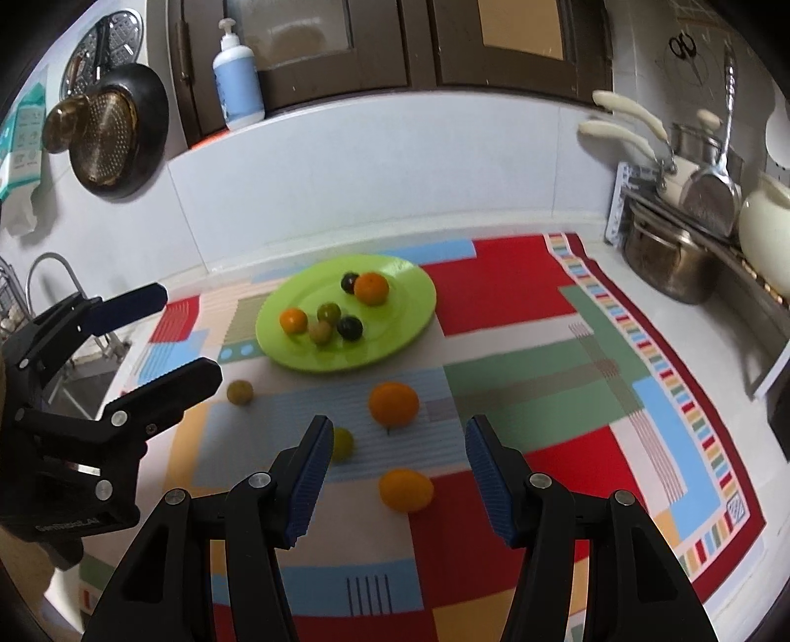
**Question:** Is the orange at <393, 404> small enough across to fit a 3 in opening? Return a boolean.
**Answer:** true

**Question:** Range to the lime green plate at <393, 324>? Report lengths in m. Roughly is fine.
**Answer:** 0.33 m

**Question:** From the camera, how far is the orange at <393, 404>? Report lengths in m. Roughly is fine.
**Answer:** 0.23 m

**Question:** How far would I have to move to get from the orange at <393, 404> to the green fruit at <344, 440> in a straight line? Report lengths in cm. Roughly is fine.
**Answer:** 5 cm

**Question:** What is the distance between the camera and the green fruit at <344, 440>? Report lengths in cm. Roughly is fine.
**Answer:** 22 cm

